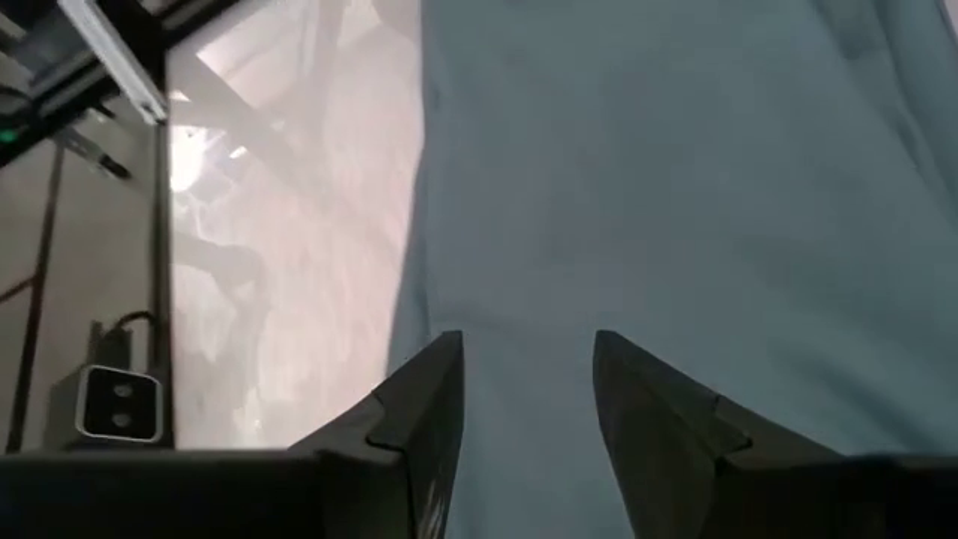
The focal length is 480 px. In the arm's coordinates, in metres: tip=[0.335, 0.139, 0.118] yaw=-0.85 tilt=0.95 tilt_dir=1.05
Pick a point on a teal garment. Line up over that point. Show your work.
Teal garment: pixel (686, 186)
Where the gripper would land: (618, 440)
Offset right in the image ~ 0.049 m
Offset up in the image ~ 0.112 m
Image right, in the arm's axes = (cos(yaw), sin(yaw)) = (cos(-0.85), sin(-0.85)) = (0.660, -0.751)
Image up, in the arm's axes = (-sin(yaw), cos(yaw)) = (0.751, 0.660)
Move = offset right * image right + offset up * image up = 0.049 * (0.660, -0.751) + 0.112 * (0.751, 0.660) = (0.116, 0.037) m
Goal = tip + move = (0.335, 0.139) + (0.116, 0.037) = (0.451, 0.176) m
Distance to move = sqrt(0.116**2 + 0.037**2) = 0.122 m
Lined up before the move (within 0.02 m)? 0.122 >= 0.02, so no
